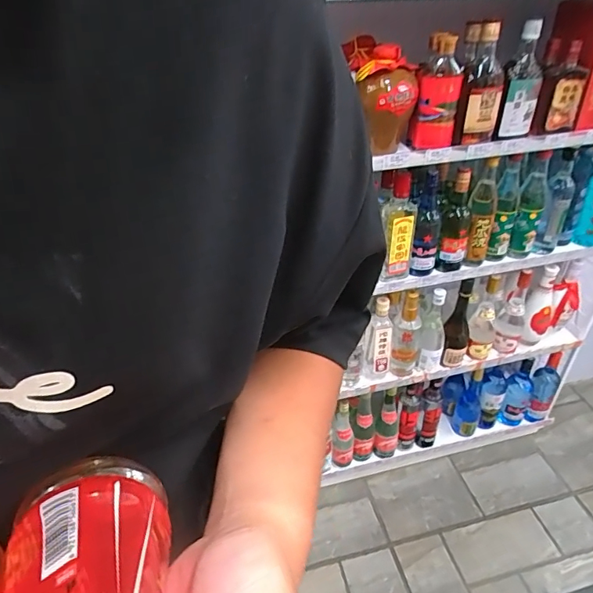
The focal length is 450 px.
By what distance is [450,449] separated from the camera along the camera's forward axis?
1.439 meters

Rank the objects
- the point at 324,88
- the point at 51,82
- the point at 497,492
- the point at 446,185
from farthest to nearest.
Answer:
the point at 497,492 > the point at 446,185 > the point at 324,88 > the point at 51,82

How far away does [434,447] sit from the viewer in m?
1.405

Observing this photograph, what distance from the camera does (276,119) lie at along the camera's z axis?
0.682 ft

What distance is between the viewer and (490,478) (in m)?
1.422

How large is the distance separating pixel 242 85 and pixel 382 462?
53.11 inches

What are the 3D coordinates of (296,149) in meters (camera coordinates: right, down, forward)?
(0.000, -0.072, 0.220)

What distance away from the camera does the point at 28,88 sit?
146mm

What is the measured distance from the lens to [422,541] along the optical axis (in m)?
1.275

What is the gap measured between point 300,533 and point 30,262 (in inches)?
6.67

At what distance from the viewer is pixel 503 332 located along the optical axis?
4.075ft

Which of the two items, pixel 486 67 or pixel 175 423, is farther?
pixel 486 67

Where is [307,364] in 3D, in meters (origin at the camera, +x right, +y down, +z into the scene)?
(0.008, 0.048, 0.318)

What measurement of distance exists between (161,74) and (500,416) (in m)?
1.540

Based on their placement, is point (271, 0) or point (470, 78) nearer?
point (271, 0)

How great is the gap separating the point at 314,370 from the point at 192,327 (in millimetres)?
126

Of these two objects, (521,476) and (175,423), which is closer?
(175,423)

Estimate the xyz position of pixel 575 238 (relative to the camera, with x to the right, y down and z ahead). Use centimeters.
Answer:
(72.5, -14.9, 116.9)

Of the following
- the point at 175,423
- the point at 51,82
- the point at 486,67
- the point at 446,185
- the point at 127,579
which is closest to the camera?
the point at 51,82

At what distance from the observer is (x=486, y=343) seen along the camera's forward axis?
1.204 meters

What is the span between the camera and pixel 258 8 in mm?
188

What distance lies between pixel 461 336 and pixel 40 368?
44.41 inches

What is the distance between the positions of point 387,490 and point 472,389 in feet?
1.343
